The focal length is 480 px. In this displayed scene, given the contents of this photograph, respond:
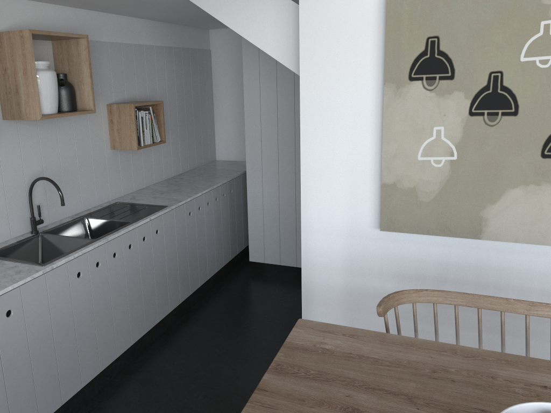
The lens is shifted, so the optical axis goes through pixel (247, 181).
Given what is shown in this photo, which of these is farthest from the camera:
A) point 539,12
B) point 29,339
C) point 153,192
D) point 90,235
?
point 153,192

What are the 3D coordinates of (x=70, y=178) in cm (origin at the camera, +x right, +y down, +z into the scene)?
(-122, -2, 327)

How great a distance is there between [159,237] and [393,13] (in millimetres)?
2044

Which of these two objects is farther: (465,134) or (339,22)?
(339,22)

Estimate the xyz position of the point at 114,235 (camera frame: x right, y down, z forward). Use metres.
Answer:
(-0.80, 0.33, 2.85)

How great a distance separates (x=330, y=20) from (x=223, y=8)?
2.41ft

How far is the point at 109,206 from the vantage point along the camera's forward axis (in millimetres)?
3503

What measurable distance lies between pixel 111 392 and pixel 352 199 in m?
1.80

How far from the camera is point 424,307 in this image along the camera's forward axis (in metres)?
2.66

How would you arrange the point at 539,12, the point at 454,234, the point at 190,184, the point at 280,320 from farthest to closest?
the point at 190,184 > the point at 280,320 > the point at 454,234 > the point at 539,12

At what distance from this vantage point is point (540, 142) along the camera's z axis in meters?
2.23

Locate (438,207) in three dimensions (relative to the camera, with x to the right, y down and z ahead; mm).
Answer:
(986, 136, 2464)

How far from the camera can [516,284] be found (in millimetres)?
2450

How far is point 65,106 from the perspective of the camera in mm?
2934

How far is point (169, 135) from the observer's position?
14.5 ft

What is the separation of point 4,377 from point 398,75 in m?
2.37

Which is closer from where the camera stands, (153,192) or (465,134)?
(465,134)

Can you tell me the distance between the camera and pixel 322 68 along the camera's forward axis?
2601mm

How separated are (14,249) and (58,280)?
1.58 feet

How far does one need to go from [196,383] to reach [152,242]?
95 centimetres

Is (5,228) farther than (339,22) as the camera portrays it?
Yes

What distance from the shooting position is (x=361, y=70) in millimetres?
2524

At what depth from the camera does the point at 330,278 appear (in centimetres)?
284
